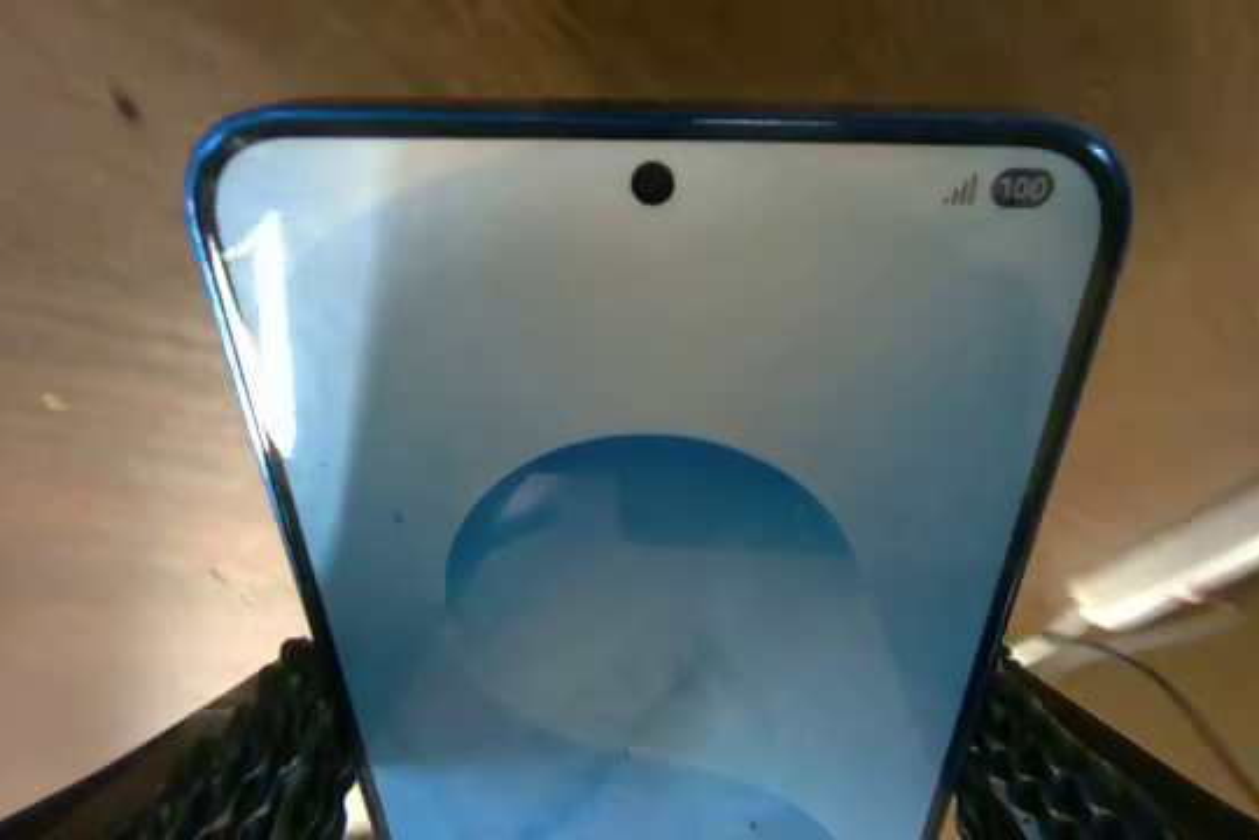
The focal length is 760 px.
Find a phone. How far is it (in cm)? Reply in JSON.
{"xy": [660, 353], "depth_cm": 6.6}
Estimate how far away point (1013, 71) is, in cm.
12.3
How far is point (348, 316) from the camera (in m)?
0.065
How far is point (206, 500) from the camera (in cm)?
14.5
